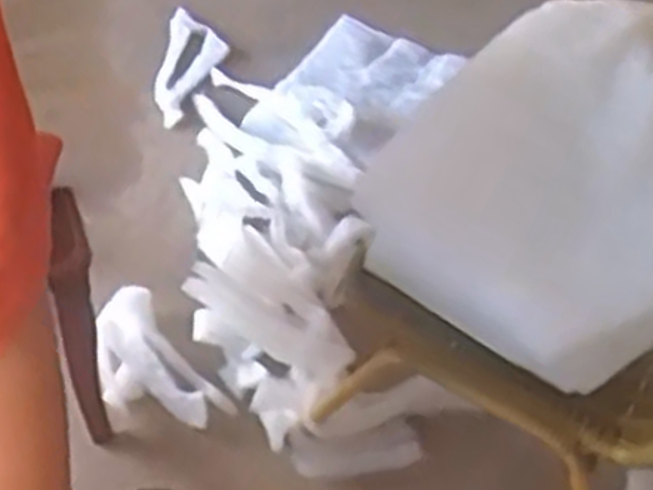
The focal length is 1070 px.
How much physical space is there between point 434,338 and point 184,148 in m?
0.67

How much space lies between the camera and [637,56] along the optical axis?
1086 mm

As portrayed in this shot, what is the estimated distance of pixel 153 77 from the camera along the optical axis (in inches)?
68.74

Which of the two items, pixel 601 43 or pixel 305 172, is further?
pixel 305 172

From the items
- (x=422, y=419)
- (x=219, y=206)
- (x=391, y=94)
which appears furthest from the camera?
(x=391, y=94)

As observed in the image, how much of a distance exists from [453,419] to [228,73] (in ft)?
2.34

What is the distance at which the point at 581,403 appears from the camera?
1.06 meters

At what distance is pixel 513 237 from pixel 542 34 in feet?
0.74

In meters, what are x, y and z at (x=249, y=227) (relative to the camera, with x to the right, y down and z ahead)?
(-0.110, -0.025, 1.510)

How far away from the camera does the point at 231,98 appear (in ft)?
5.71

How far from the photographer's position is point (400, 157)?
1.08 metres

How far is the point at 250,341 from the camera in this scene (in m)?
1.37

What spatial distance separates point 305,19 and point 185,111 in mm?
301

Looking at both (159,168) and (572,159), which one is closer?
(572,159)

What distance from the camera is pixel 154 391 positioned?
1.37 metres

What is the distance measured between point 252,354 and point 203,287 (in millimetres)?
107

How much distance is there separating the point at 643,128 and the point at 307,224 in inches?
23.16

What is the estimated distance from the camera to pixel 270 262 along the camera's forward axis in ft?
4.80

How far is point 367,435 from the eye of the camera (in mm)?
1366

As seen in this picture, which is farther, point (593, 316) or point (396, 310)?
point (396, 310)

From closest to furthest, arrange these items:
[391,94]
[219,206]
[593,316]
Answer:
[593,316]
[219,206]
[391,94]

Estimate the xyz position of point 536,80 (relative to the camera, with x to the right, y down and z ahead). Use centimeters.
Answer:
(20.8, -16.6, 108.8)

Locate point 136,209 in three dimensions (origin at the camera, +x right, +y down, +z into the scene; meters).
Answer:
(-0.287, -0.053, 1.596)
